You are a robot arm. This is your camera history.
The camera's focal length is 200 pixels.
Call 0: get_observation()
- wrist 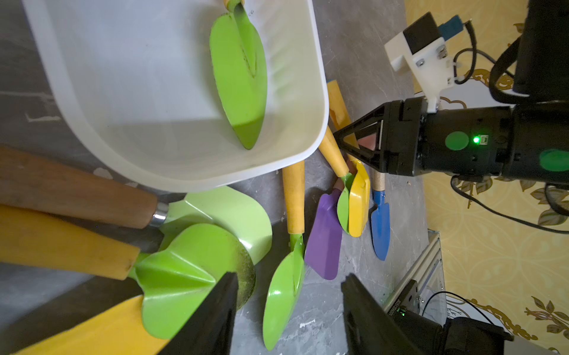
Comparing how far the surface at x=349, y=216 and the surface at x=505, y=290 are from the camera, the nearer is the surface at x=349, y=216.
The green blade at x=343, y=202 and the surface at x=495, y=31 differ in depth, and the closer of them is the green blade at x=343, y=202.
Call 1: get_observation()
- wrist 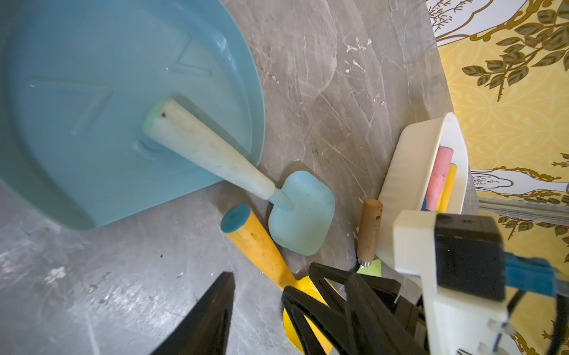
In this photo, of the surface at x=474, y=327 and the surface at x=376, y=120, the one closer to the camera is the surface at x=474, y=327.
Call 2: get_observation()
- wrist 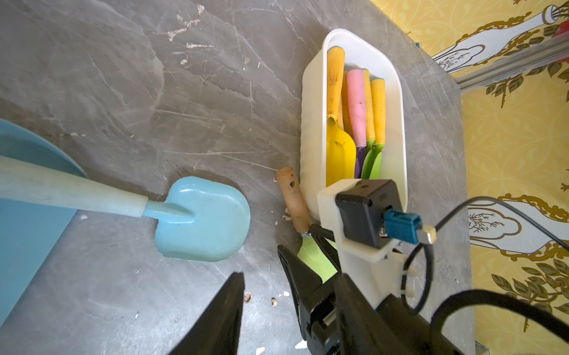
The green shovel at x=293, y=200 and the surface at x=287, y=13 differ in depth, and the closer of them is the green shovel at x=293, y=200.
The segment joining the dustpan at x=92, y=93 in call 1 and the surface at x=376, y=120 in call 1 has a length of thirty-one centimetres.
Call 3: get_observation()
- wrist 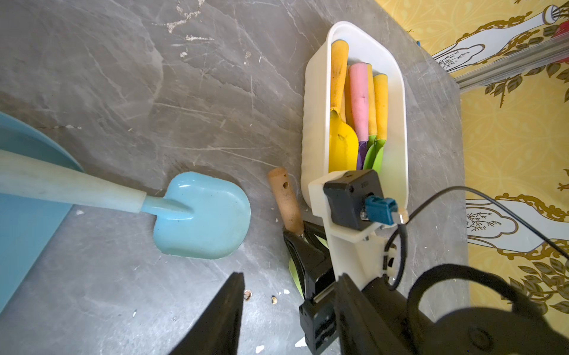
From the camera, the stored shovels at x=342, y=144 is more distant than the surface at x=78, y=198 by ten centimetres.
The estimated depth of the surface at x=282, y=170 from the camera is twenty-two centimetres.
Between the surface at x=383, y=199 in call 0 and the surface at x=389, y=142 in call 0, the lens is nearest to the surface at x=389, y=142 in call 0.
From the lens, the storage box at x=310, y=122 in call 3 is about twenty-five centimetres away.
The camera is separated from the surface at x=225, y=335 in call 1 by eight centimetres.
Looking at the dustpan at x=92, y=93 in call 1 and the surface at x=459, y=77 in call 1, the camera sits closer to the dustpan at x=92, y=93 in call 1.
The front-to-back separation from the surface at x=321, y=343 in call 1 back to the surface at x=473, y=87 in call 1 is thirty-two centimetres.
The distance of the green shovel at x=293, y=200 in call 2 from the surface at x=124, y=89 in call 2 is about twenty centimetres.
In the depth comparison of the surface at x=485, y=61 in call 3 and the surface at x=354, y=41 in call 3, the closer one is the surface at x=354, y=41 in call 3.
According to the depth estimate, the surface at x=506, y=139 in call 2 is fifty-seven centimetres from the camera.
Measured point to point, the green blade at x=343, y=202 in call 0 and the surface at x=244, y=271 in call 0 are fourteen centimetres apart.
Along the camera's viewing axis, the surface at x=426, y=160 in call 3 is forty-seven centimetres out.
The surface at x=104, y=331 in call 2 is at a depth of sixteen centimetres.
